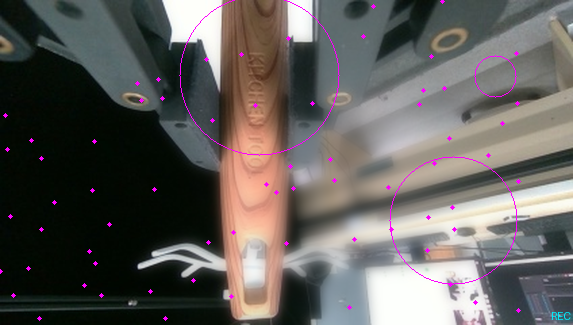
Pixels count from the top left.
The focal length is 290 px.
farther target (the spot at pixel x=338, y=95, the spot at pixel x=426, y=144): spot at pixel x=426, y=144
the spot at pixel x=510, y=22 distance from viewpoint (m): 1.3
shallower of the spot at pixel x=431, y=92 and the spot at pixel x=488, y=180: spot at pixel x=488, y=180
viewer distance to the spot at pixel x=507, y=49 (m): 1.4
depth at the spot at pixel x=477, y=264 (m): 1.4
